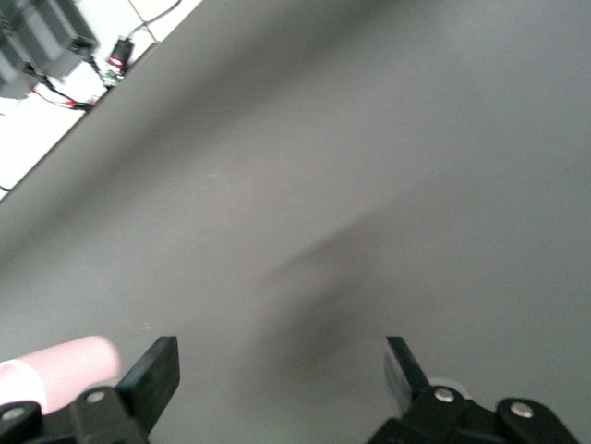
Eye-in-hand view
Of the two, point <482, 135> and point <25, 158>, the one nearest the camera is point <482, 135>.
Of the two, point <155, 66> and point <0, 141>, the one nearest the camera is point <155, 66>.
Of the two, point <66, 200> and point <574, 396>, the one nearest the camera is point <574, 396>.
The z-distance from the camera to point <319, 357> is 69.6 centimeters.
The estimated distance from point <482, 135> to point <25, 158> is 89.8 centimeters.
